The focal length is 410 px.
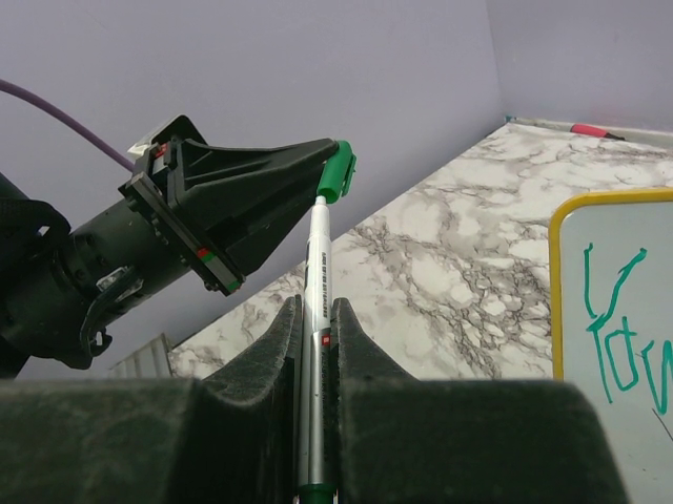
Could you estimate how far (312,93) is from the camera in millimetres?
611

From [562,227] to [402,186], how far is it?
53.6 centimetres

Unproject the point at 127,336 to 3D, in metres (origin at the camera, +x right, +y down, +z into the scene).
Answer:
(-0.323, 0.124, 0.623)

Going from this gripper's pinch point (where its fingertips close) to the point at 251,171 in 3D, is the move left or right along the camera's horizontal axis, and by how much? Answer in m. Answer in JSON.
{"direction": "left", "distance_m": 0.041}

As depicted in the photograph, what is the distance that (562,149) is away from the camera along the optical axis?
62.4cm

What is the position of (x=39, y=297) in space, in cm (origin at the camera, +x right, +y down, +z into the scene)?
(-16.1, 2.3, 21.8)

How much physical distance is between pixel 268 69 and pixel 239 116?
7.6cm

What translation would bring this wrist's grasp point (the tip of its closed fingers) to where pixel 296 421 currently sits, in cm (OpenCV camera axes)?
(-0.5, 2.1, -5.0)

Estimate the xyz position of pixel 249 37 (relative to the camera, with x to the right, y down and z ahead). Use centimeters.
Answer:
(-11.9, -28.9, 54.2)

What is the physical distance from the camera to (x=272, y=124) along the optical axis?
23.58 inches

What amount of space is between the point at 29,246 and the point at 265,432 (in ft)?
0.720

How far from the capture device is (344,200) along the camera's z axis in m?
0.703

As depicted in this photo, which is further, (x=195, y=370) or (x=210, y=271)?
(x=195, y=370)

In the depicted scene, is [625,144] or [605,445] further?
[625,144]

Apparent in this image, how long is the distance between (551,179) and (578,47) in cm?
21.3

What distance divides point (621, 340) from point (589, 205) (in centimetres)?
8.0

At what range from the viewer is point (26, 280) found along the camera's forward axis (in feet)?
0.719

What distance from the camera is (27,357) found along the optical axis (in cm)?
24.6

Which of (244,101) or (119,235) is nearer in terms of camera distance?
(119,235)

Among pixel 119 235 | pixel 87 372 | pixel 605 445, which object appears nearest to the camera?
pixel 605 445

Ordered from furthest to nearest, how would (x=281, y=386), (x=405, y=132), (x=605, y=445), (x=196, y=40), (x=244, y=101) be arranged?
(x=405, y=132) > (x=244, y=101) > (x=196, y=40) > (x=281, y=386) > (x=605, y=445)

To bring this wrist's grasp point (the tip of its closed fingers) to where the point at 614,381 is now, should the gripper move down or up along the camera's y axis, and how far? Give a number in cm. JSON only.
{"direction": "down", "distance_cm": 5.4}

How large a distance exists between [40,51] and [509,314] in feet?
1.913

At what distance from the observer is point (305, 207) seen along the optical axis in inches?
8.58

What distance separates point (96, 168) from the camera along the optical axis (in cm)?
51.5

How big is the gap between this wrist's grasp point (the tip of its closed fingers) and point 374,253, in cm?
45.8

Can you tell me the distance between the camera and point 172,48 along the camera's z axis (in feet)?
1.659
